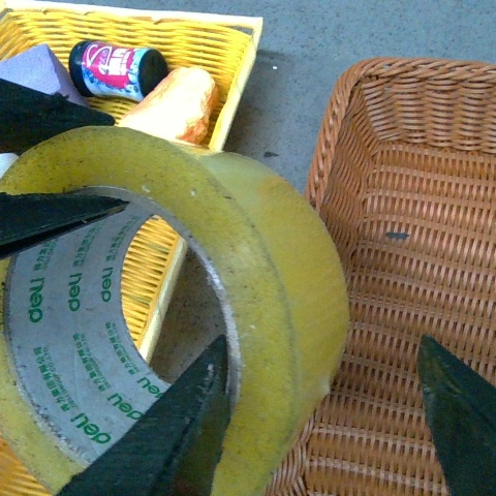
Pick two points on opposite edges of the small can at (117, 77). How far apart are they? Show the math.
True span ≈ 4.3 cm
Opposite edges: (116, 96), (120, 46)
Span in the image = √((120 - 116)² + (96 - 46)²) = 50 px
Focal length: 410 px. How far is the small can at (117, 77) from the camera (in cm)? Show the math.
Depth = focal length × true span / span in the image = 410 × 4.3 / 50 = 35.3 cm
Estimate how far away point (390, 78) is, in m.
0.300
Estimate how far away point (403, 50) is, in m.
0.384
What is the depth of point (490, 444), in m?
0.071
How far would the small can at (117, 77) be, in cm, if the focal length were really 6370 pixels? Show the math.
Depth = focal length × true span / span in the image = 6370 × 4.3 / 50 = 547.8 cm
